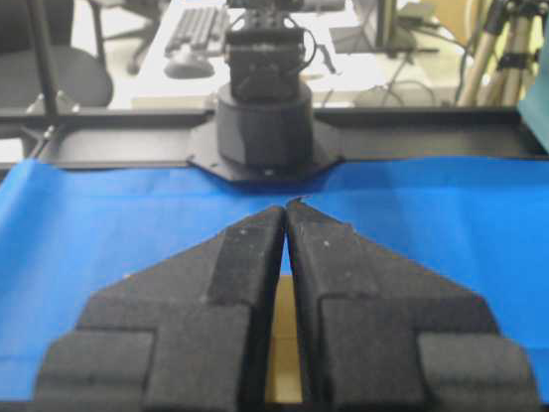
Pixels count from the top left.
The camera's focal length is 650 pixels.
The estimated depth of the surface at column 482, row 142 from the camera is 0.676 m.
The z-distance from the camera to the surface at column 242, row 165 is 0.610 m.
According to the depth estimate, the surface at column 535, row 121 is 0.656 m from the camera.
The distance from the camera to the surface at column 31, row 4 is 0.684 m.
